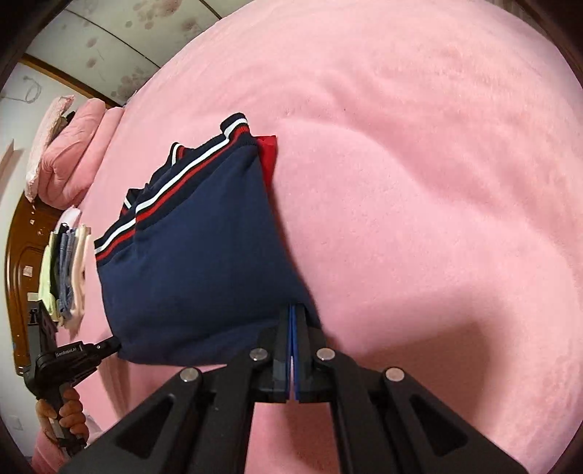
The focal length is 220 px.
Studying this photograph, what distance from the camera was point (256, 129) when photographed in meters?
0.165

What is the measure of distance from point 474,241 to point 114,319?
1.063ft

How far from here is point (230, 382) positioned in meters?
0.061

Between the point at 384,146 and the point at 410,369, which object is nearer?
the point at 410,369

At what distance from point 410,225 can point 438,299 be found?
0.121 feet

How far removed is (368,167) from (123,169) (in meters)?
0.516

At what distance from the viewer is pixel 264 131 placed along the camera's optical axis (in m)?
0.160

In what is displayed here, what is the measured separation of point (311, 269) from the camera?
0.113 metres

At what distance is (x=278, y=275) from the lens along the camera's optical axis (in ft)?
0.379

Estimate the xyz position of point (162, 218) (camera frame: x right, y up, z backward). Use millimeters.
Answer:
(-120, 28, -183)

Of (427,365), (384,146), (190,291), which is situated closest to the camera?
(427,365)

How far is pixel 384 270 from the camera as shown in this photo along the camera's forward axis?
9.6 centimetres

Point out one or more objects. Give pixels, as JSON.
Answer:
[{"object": "wooden headboard", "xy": [25, 247]}]

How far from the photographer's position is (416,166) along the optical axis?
99 mm

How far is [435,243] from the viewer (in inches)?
3.41

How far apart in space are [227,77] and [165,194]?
0.200 metres

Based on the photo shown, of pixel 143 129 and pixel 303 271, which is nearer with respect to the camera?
pixel 303 271

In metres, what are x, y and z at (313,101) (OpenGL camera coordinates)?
(0.018, 0.115, -0.146)
